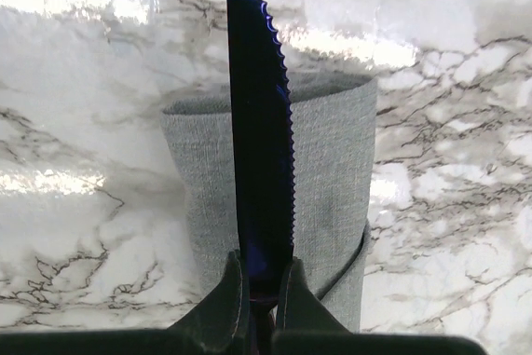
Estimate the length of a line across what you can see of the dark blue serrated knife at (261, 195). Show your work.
Physical size ≈ 1.8 cm
Edges: (237, 197), (292, 194)
Size in the image = √((292 − 237)² + (197 − 194)²) = 55 px
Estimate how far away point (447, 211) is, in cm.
22.7
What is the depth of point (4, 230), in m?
0.158
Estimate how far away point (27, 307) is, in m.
0.175
